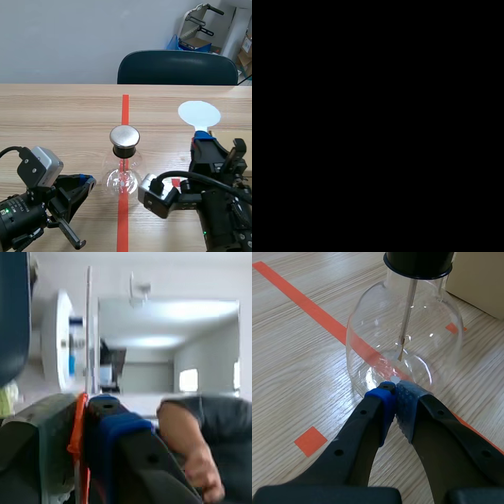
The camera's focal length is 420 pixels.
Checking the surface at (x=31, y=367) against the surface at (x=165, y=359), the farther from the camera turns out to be the surface at (x=165, y=359).
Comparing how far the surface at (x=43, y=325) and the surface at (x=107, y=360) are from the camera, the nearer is the surface at (x=43, y=325).
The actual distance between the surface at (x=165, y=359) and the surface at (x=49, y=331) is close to 1.04 m.
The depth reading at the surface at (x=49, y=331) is 2.31 m.
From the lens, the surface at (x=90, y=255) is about 2.58 m away.
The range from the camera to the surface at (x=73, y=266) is 2.68 m.
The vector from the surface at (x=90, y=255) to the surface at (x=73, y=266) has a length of 0.16 m.
